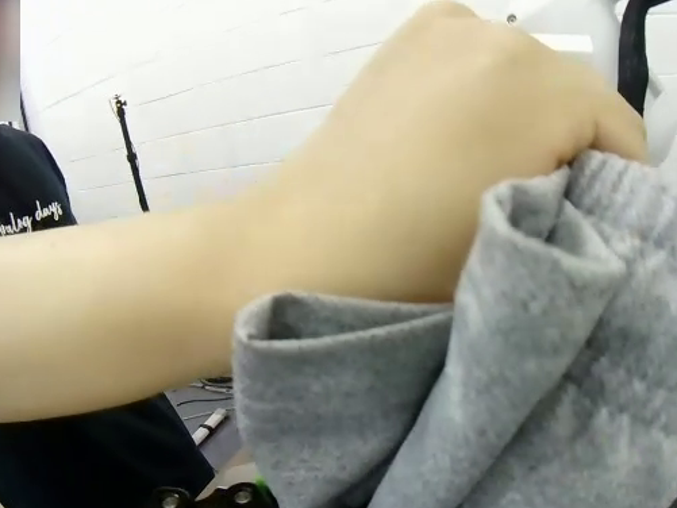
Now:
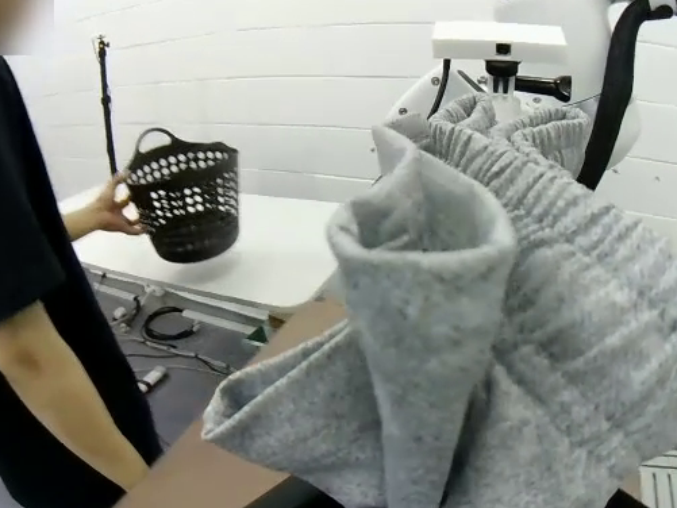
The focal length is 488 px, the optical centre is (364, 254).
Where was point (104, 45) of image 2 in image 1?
[121, 104]
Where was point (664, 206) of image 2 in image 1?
out of view
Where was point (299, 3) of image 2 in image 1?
[303, 35]
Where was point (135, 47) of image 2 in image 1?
[153, 102]
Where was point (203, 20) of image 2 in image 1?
[213, 66]
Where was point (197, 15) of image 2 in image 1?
[207, 62]
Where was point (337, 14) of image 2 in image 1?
[341, 39]
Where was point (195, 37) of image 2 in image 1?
[208, 83]
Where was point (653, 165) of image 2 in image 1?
out of view
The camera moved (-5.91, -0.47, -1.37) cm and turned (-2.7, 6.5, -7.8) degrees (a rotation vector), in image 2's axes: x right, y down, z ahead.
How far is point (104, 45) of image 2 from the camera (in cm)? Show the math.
Same point in image 1: (121, 104)
Lens distortion: too large to triangulate
Estimated depth: about 153.1 cm
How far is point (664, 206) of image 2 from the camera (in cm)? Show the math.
Same point in image 1: out of view, so can't triangulate
Estimated depth: about 151.9 cm
